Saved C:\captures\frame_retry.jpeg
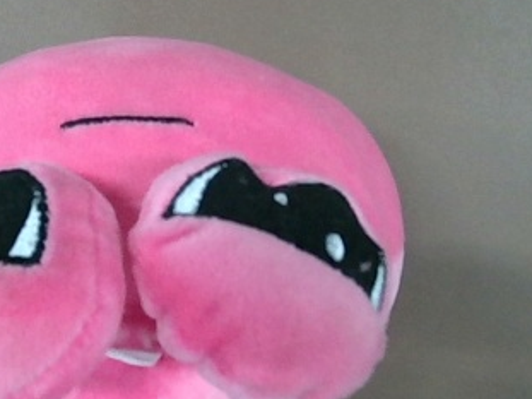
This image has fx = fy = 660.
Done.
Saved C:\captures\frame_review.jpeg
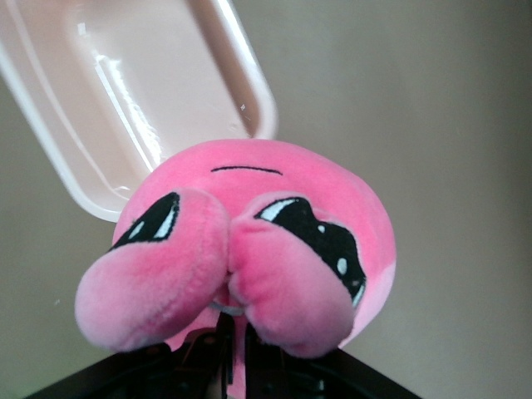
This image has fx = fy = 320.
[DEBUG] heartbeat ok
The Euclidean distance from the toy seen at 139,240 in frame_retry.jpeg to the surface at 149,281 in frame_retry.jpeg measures 0.4 in.
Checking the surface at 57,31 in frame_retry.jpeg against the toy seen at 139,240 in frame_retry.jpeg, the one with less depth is the toy seen at 139,240 in frame_retry.jpeg.
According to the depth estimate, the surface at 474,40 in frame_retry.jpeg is 12.0 in from the camera.
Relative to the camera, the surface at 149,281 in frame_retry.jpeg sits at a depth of 5.0 in.
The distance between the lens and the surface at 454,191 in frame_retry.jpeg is 12.3 in.
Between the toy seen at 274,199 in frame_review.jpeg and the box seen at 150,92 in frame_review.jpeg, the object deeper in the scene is the box.
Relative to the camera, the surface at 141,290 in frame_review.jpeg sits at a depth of 3.5 in.
